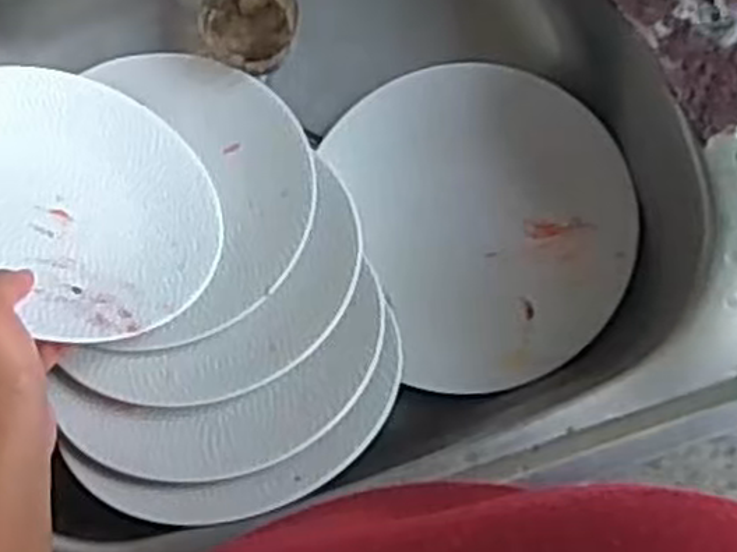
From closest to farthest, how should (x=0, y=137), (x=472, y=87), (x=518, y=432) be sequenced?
(x=518, y=432)
(x=0, y=137)
(x=472, y=87)

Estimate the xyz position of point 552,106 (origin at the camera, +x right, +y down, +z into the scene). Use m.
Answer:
(0.112, -0.105, 0.655)

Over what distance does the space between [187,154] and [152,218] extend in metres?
0.05

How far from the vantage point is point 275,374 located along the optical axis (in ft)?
1.88

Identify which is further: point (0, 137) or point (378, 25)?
point (378, 25)

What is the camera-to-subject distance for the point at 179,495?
537 mm

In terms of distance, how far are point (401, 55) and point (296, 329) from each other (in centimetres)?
22.0

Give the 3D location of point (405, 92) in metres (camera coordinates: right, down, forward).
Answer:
(0.023, -0.119, 0.673)

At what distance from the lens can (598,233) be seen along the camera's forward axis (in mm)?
639

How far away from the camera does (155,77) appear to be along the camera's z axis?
2.138 feet

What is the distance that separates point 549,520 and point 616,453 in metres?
0.26

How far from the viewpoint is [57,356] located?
0.57m

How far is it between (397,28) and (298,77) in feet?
0.26

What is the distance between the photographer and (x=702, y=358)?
545mm

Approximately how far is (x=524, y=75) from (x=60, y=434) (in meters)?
0.36

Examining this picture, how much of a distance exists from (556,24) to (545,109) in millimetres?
52

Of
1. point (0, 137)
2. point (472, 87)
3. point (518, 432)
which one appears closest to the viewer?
point (518, 432)

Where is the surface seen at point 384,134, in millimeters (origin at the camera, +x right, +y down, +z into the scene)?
(10, -92, 674)

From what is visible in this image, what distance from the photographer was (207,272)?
59.8 centimetres

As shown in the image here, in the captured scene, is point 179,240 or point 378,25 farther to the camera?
point 378,25

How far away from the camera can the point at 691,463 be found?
1.44 m

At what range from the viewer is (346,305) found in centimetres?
58.8
